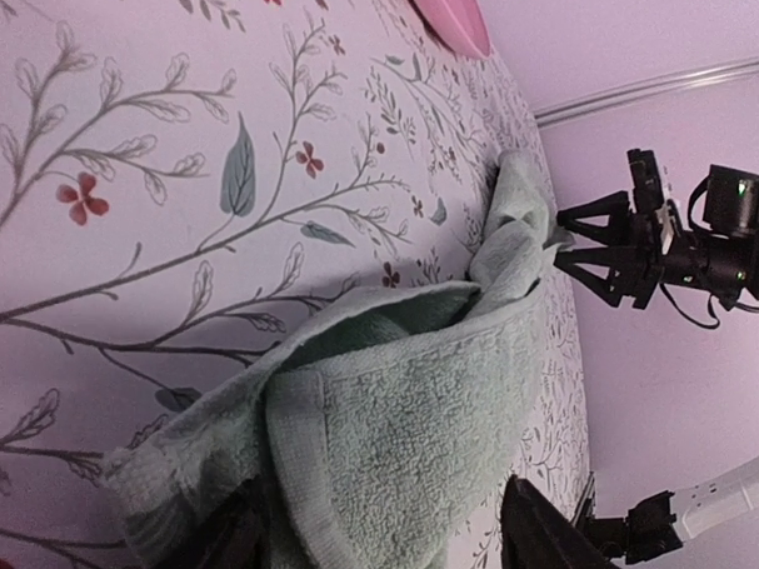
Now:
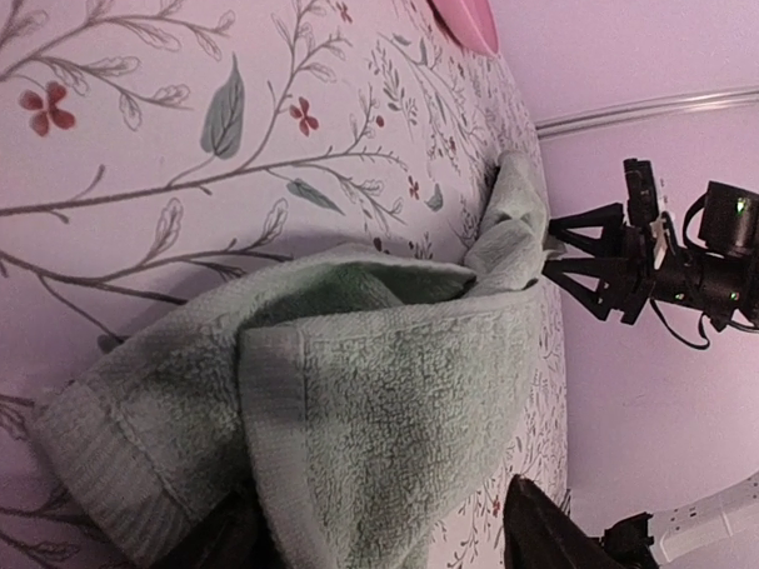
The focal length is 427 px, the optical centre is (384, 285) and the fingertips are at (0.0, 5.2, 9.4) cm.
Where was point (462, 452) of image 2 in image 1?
[475, 460]
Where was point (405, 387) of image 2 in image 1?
[423, 408]
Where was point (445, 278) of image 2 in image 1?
[449, 295]
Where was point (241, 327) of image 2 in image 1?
[268, 377]
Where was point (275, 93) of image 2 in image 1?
[281, 142]
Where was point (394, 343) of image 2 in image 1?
[407, 370]
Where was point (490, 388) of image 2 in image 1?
[497, 398]
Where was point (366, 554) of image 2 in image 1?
[403, 561]
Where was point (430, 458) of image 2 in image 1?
[450, 470]
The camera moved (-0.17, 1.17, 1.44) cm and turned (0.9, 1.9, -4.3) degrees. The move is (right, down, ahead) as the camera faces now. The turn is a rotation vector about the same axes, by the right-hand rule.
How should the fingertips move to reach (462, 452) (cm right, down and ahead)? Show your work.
Same point in image 1: (475, 460)
Lens distortion: too large to triangulate
Estimated depth: about 11.9 cm
Right of the camera: about 2.3 cm
Down from the camera: about 5.0 cm
From the fingertips = (right, down, depth) - fingertips = (2.3, 5.0, 11.9) - (0.0, 5.2, 9.4) = (2.3, -0.2, 2.5) cm
Between the fingers? no
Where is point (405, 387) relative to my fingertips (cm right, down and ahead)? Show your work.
Same point in image 1: (423, 408)
Lens distortion: too large to triangulate
Estimated depth: about 10.6 cm
Right of the camera = (x - centre x) * depth / focal length = (405 - 384) * 10.6 / 427 = 0.5 cm
Down from the camera = (y - centre y) * depth / focal length = (387 - 285) * 10.6 / 427 = 2.5 cm
From the fingertips = (right, down, depth) - fingertips = (0.5, 2.5, 10.6) - (0.0, 5.2, 9.4) = (0.5, -2.7, 1.2) cm
Between the fingers? no
